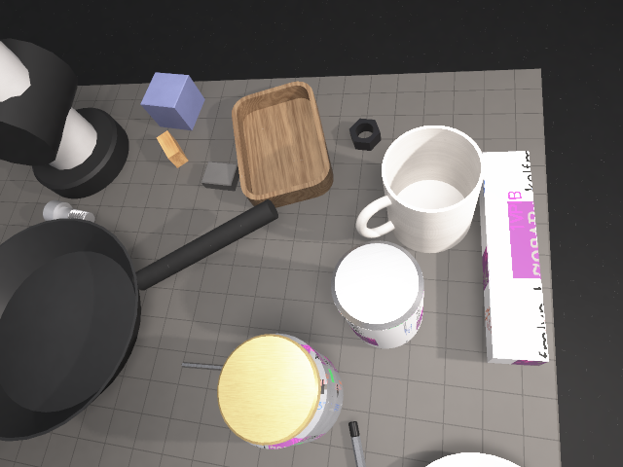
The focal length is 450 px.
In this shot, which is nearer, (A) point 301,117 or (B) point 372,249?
(B) point 372,249

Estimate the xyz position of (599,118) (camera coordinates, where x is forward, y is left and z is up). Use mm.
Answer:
(1292, -824, 330)

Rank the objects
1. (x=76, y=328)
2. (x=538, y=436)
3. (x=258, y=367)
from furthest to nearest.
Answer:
(x=76, y=328) > (x=538, y=436) > (x=258, y=367)

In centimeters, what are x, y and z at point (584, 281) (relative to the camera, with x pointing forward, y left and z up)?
(113.8, -68.9, -12.2)

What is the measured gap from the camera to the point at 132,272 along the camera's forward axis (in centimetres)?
48.4

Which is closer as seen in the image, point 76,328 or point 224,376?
point 224,376

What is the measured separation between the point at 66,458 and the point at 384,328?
37.2 centimetres

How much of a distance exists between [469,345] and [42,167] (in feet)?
1.827

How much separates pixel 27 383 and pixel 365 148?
18.41 inches

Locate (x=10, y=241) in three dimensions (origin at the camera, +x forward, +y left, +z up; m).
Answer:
(0.538, 0.360, -0.010)

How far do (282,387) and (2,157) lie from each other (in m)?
0.434

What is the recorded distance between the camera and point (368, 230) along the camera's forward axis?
444mm

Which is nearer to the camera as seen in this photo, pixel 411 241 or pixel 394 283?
pixel 394 283

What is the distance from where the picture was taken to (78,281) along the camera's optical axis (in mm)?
544

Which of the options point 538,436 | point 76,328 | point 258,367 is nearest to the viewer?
point 258,367

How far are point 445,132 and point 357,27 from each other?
4.485ft

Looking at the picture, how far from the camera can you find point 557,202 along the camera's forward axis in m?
1.227

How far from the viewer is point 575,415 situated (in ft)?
3.397

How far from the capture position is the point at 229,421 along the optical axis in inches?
13.38

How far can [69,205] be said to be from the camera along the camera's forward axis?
0.580 m

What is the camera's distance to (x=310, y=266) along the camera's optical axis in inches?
19.38

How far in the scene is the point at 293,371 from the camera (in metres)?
0.344

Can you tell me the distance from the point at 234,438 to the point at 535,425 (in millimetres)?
277
